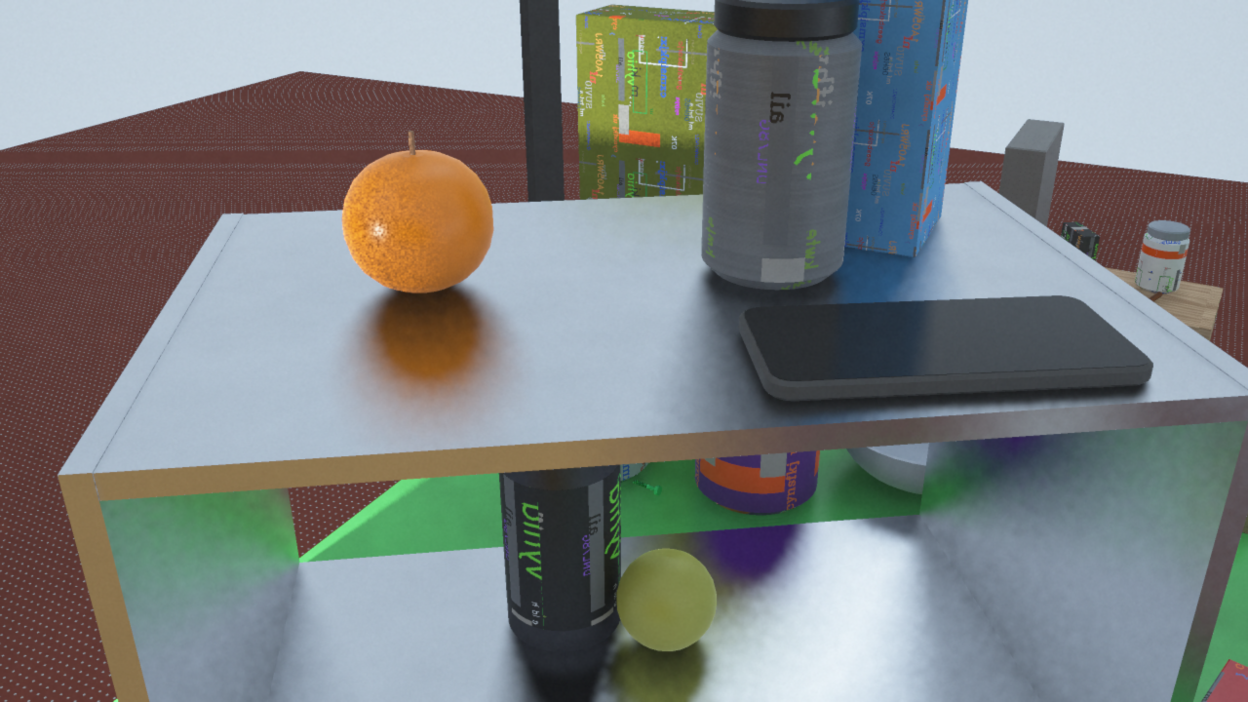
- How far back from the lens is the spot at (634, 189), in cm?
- 85.6 cm
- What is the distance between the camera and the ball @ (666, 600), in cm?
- 59.4 cm
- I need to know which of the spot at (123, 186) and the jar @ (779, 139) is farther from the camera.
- the spot at (123, 186)
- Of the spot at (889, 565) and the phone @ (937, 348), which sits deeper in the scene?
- the spot at (889, 565)
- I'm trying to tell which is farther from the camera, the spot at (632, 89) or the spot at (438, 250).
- the spot at (632, 89)
